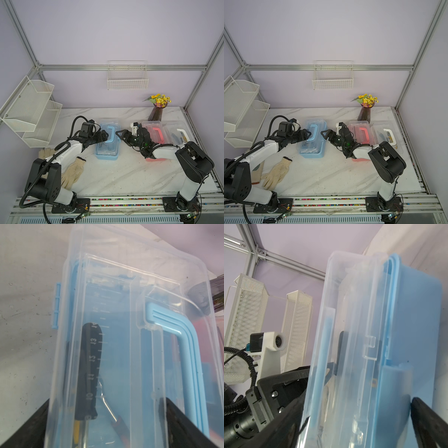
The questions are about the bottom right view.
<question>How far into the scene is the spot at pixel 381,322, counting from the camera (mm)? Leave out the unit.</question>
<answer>94</answer>
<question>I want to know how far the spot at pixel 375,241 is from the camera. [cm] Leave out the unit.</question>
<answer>36.9</answer>
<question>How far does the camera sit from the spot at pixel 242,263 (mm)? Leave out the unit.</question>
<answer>584</answer>
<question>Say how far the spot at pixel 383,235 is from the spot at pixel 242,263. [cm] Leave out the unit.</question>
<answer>57.5</answer>
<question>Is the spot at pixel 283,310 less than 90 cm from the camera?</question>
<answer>yes</answer>
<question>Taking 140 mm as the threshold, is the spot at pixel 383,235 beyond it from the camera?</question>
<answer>yes</answer>
